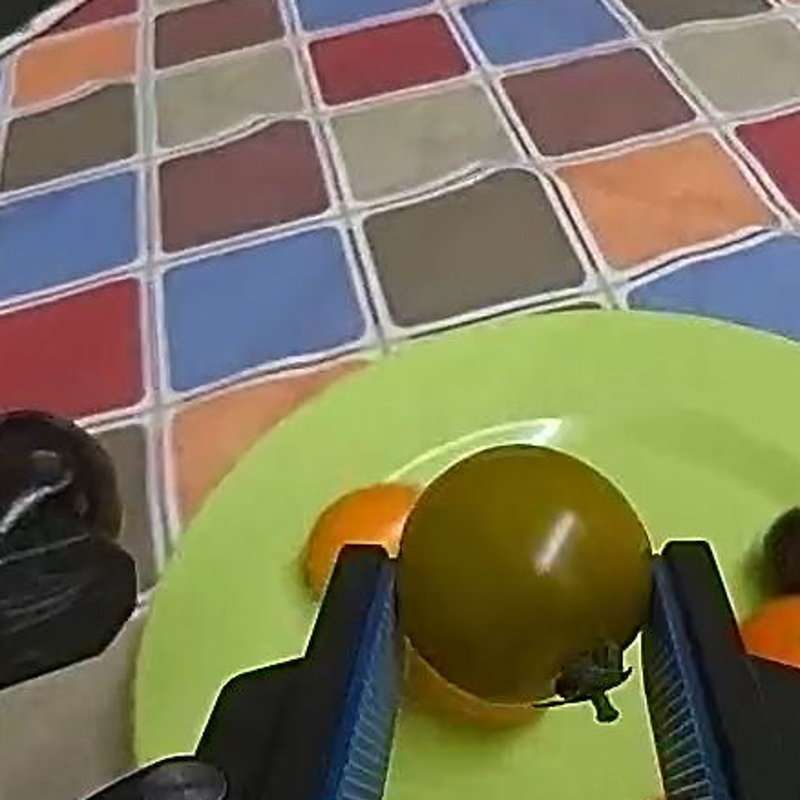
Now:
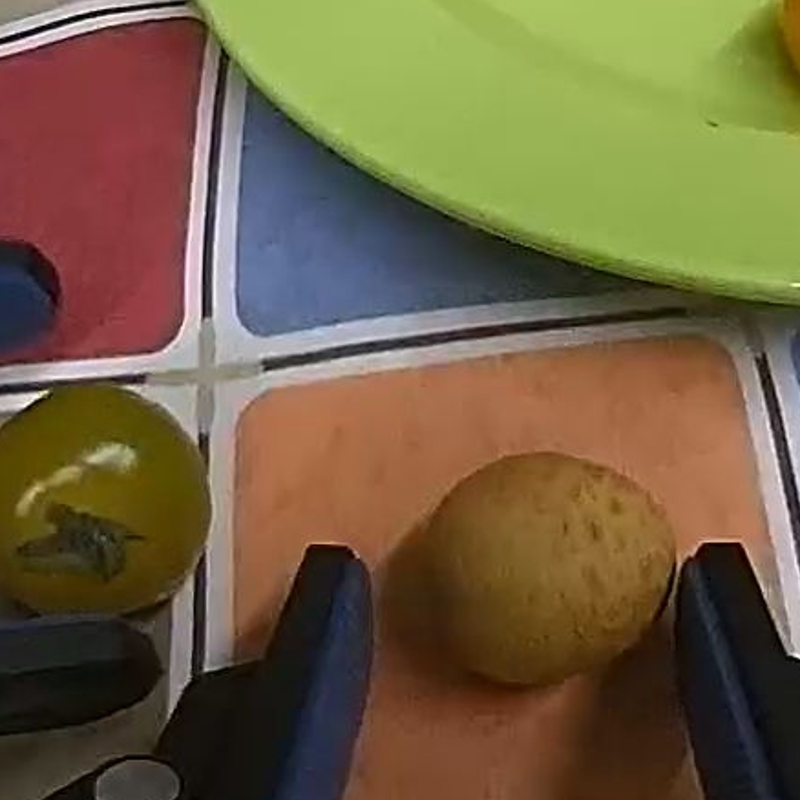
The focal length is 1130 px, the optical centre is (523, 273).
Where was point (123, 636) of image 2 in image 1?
on the gripper
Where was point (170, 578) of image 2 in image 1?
out of view
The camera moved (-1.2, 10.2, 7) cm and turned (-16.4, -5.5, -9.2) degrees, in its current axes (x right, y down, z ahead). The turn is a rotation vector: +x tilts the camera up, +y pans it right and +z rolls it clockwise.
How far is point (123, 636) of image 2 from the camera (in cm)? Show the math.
Same point in image 1: it moves with the camera, so can't triangulate
Depth by eye ≈ 10.9 cm
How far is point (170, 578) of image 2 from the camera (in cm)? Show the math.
Same point in image 1: out of view, so can't triangulate
Depth by eye ≈ 12.3 cm
